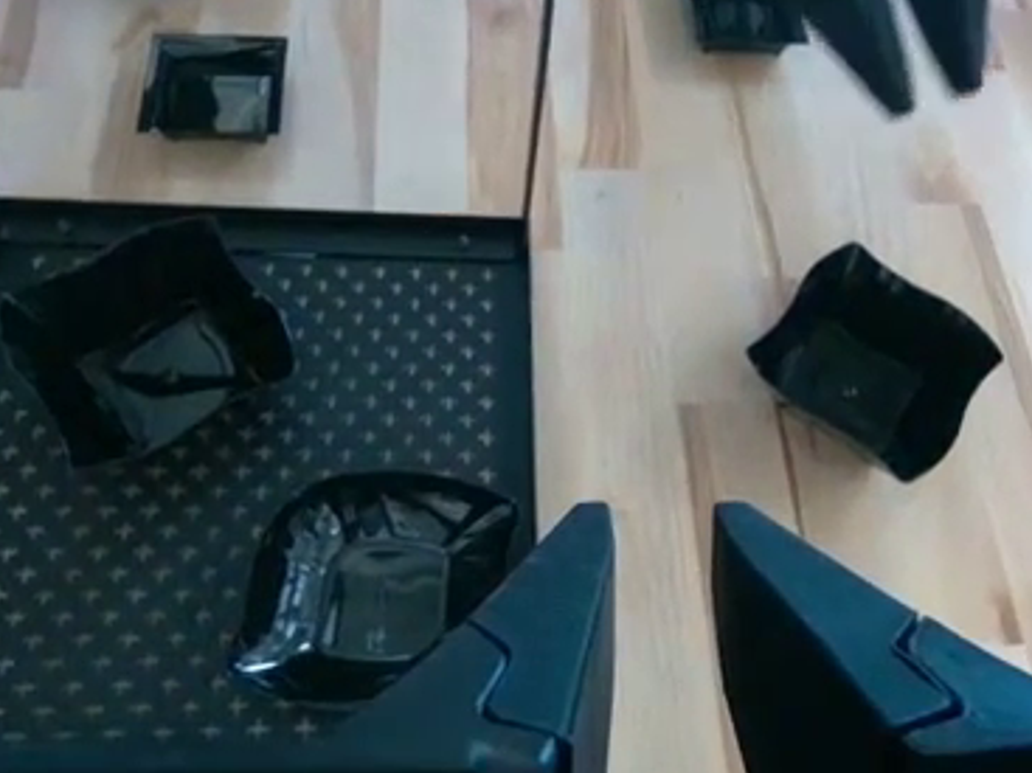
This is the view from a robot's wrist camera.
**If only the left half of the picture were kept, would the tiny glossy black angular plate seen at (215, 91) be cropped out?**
no

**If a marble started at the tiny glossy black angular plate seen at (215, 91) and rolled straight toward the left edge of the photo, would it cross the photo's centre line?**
no

